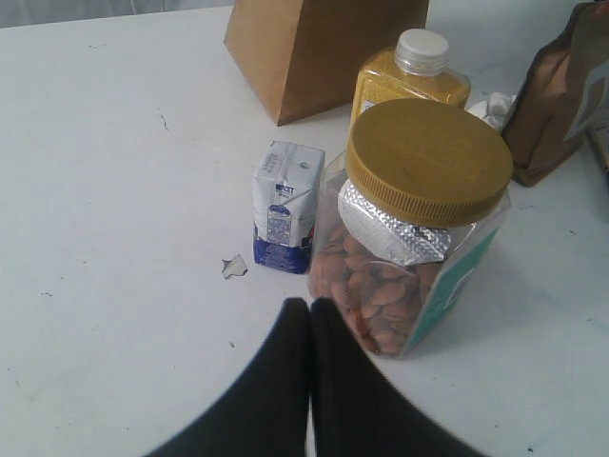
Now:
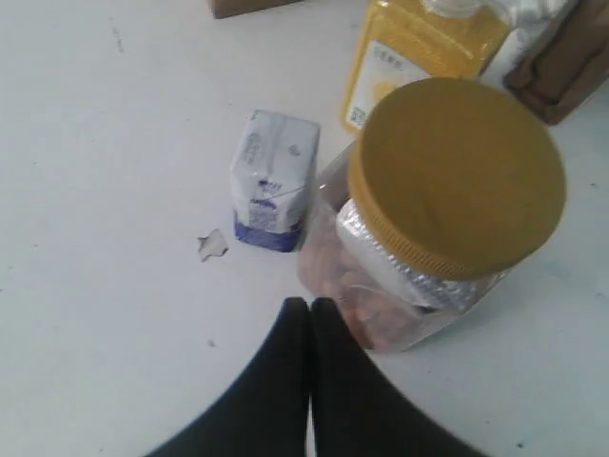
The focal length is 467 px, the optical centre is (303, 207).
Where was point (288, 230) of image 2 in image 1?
[300, 244]
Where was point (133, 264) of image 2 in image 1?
[164, 280]
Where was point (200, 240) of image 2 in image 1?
[224, 262]
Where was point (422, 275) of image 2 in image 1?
[406, 227]
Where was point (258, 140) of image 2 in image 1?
[276, 158]
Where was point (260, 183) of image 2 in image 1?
[277, 187]
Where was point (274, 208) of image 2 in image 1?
[288, 214]
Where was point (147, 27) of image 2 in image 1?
[187, 115]
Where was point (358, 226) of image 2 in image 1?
[354, 196]
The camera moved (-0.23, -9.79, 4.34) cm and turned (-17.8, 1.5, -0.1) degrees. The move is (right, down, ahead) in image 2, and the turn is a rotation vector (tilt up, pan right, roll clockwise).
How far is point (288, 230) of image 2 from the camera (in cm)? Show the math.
Match in image 1: (300, 244)
Lens distortion: small
Corrected for the turn = (300, 244) rotated by (17.8, -1.5, 0.1) degrees = (288, 97)
Parallax in y = 97 − 230 = -133 px
Pixels from centre = 97 − 207 = -110 px
Depth = (focal length × move down − pixels from centre × move ahead) / parallax = (467 × (-9.79) − (-110) × 4.34) / (-133) = (-4571.93 − (-477.4)) / (-133) = -4094.53 / (-133) = 30.8 cm
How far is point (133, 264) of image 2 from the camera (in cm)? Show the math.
Match in image 1: (164, 280)
Lens distortion: small
Corrected for the turn = (164, 280) rotated by (17.8, -1.5, 0.1) degrees = (150, 133)
Parallax in y = 133 − 264 = -131 px
Pixels from centre = 133 − 207 = -74 px
Depth = (focal length × move down − pixels from centre × move ahead) / parallax = (467 × (-9.79) − (-74) × 4.34) / (-131) = (-4571.93 − (-321.16)) / (-131) = -4250.77 / (-131) = 32.4 cm
